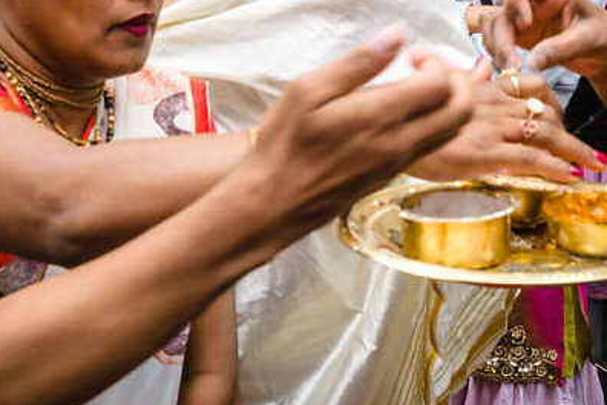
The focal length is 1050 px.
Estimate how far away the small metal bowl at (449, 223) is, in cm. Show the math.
Edge pixels: (401, 227), (511, 227)
True size ≈ 15.4 cm
Size in pixels = 511 - 401 = 110 px
Distance = focal length · true size / size in pixels = 1050 · 15.4 / 110 = 147.0 cm
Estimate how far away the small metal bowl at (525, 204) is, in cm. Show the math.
Edge pixels: (482, 180), (565, 186)
True size ≈ 13.3 cm
Size in pixels = √((565 - 482)² + (186 - 180)²) = 83 px
Distance = focal length · true size / size in pixels = 1050 · 13.3 / 83 = 168.3 cm
